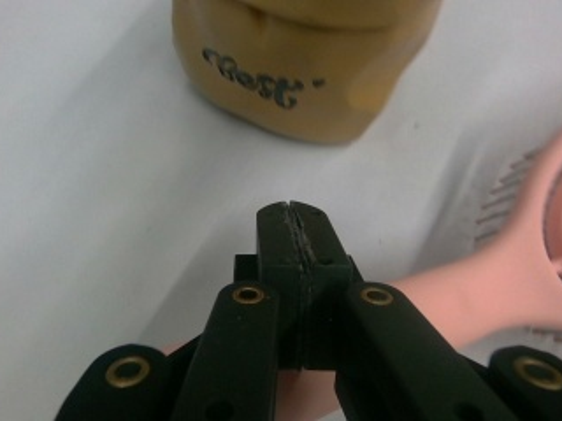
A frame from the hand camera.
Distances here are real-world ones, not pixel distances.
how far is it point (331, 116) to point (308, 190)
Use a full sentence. As the crow flies, point (331, 116) to point (308, 190) is 2.9 cm.
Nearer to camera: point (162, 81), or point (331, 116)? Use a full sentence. Between point (162, 81) and point (331, 116), the one more in the foreground is point (331, 116).
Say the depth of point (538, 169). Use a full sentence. The depth at point (538, 169) is 11.5 cm.
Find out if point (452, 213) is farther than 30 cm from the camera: No.
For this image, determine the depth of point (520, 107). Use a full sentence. The range from the camera to point (520, 107) is 15.2 cm.
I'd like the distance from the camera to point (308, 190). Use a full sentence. From the look of it, point (308, 190) is 13.8 cm from the camera.
